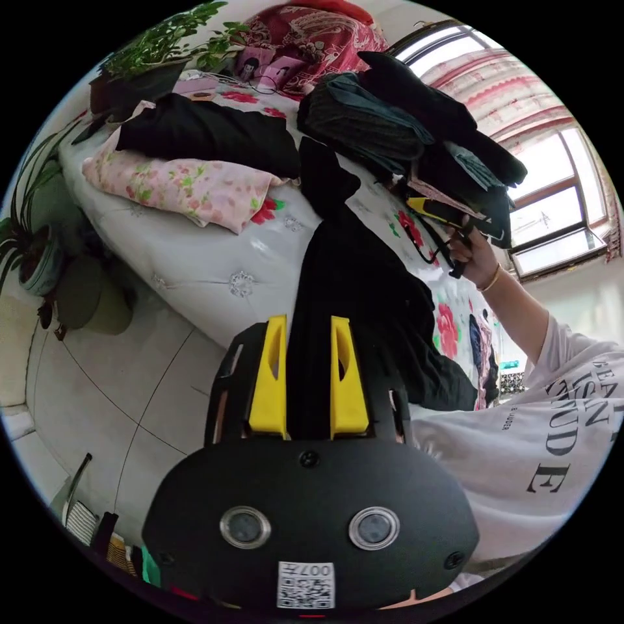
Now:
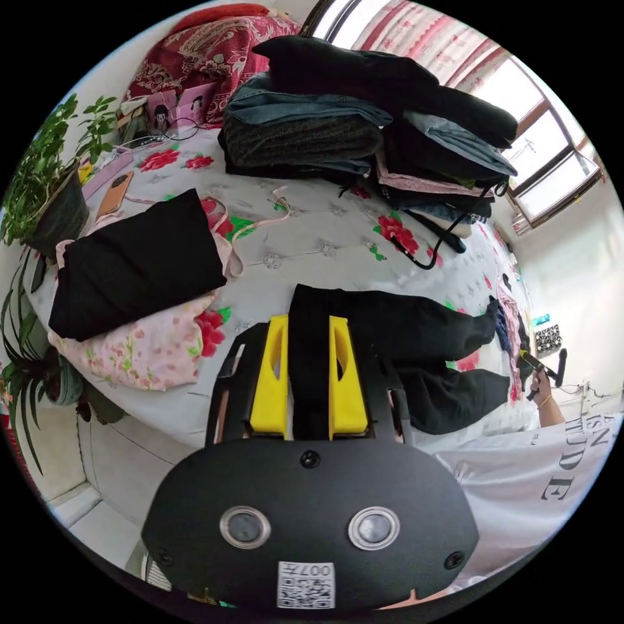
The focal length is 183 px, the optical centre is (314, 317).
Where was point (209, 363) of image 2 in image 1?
[255, 227]
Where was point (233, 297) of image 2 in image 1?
[287, 197]
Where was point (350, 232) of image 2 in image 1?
[378, 207]
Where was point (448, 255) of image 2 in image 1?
[443, 263]
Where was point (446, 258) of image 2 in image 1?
[441, 264]
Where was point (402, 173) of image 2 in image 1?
[428, 183]
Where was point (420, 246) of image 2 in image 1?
[425, 245]
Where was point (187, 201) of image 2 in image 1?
[280, 123]
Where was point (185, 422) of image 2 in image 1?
[204, 267]
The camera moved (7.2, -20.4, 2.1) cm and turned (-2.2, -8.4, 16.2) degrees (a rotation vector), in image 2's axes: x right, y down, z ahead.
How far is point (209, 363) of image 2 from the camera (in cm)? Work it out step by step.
In image 1: (255, 227)
Lens distortion: too large to triangulate
Depth by eye ≈ 26.1 cm
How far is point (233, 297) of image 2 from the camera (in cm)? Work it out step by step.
In image 1: (287, 197)
Lens distortion: too large to triangulate
Depth by eye ≈ 30.8 cm
